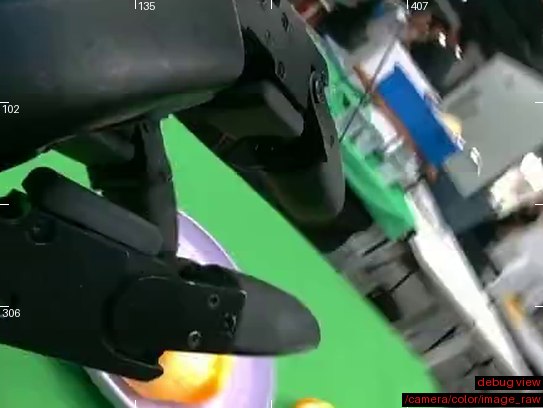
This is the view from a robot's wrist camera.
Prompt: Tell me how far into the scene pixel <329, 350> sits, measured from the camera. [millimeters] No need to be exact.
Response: 546 millimeters

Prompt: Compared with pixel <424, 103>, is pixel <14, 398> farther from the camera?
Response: no

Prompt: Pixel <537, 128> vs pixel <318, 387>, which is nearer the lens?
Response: pixel <318, 387>

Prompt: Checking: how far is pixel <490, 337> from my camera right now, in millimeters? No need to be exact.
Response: 1376 millimeters

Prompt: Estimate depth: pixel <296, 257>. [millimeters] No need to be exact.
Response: 640 millimeters

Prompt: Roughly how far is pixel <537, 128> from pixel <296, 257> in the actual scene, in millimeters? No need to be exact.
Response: 1000 millimeters

